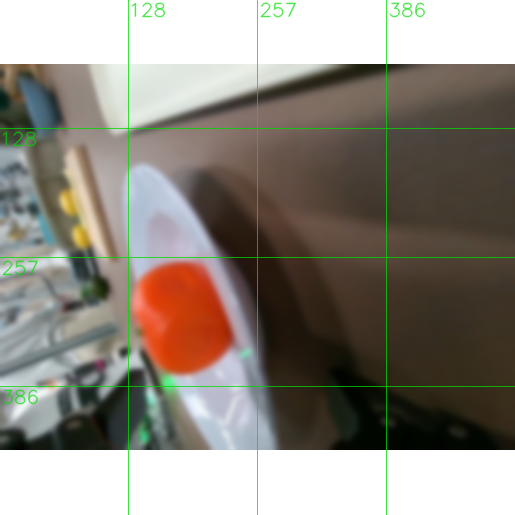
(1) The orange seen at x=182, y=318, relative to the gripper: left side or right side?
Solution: Left
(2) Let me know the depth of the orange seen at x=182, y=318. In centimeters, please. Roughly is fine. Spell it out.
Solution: Eighteen centimetres
